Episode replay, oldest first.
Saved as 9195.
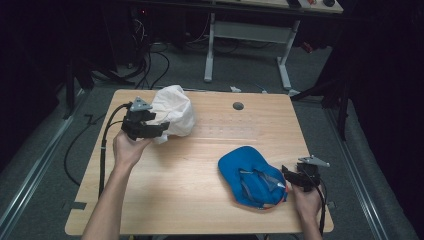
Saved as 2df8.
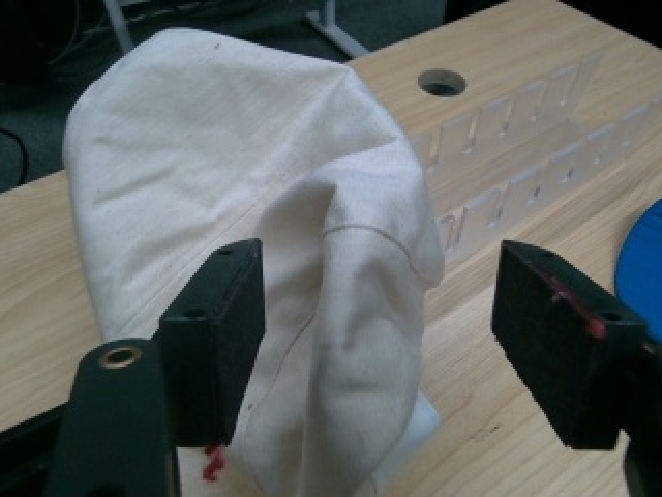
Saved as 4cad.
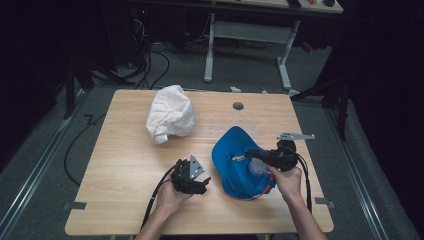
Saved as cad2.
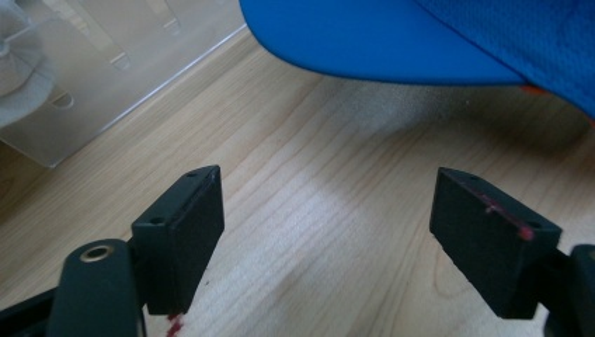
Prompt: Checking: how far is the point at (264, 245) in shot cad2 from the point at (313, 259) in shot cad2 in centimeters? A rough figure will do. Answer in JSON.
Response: {"estimate_cm": 3}

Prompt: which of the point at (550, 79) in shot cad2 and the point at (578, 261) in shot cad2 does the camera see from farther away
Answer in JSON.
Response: {"estimate": "point at (550, 79) in shot cad2"}

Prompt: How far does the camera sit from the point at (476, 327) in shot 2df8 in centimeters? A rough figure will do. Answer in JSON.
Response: {"estimate_cm": 32}

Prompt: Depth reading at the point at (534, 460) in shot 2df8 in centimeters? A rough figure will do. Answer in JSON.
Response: {"estimate_cm": 26}

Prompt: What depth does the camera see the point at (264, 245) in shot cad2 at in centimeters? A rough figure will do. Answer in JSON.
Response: {"estimate_cm": 18}

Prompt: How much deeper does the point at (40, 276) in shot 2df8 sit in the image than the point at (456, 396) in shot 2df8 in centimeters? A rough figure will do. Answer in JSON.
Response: {"estimate_cm": 5}

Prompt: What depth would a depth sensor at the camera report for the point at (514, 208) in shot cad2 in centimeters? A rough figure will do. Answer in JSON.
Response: {"estimate_cm": 8}

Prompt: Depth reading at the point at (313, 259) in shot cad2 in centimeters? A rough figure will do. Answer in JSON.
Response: {"estimate_cm": 18}

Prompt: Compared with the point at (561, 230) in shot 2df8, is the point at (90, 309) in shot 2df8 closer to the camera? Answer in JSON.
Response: {"estimate": true}

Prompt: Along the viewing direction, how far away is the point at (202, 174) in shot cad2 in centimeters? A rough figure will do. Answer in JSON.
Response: {"estimate_cm": 9}

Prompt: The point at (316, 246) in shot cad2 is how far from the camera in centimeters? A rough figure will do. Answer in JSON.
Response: {"estimate_cm": 18}

